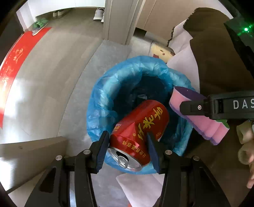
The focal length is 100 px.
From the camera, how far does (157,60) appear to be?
7.81 inches

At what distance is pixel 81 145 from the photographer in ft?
1.270

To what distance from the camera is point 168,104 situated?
250mm

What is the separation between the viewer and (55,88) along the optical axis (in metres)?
0.404

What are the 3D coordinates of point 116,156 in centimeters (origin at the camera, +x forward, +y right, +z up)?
(11.6, -1.4, -6.4)

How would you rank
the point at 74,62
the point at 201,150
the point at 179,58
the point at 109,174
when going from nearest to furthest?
the point at 201,150, the point at 179,58, the point at 109,174, the point at 74,62

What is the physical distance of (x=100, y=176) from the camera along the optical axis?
0.380 meters

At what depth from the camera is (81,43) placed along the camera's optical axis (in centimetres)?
47.5

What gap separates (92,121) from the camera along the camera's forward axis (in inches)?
5.94

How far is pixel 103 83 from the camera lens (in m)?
0.169

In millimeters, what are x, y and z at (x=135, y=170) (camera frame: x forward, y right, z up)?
(108, 11, -81)

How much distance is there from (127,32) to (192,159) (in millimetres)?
589

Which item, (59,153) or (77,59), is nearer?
(59,153)

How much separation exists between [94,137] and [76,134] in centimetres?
30.9

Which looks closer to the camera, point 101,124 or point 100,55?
point 101,124

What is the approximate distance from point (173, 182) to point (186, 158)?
0.035 meters

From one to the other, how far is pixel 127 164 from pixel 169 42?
0.517 metres

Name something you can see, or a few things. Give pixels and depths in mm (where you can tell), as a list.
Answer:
- dented red can (139, 132): 111 mm
- green slipper (39, 24)
- red mat (15, 63)
- pale floor (52, 76): 408 mm
- dark brown cloth (219, 60)
- bin (101, 101): 160 mm
